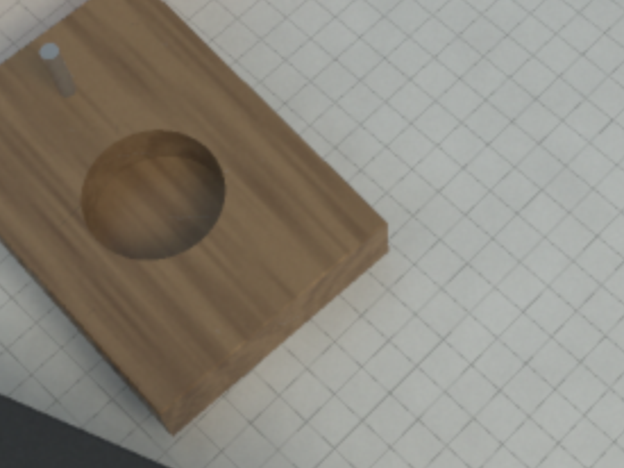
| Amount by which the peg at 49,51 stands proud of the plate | 20 mm |
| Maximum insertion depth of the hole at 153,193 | 16 mm |
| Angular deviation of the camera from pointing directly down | 24° |
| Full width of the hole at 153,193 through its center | 37 mm |
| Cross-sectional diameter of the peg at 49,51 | 5 mm |
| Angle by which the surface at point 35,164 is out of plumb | 90° |
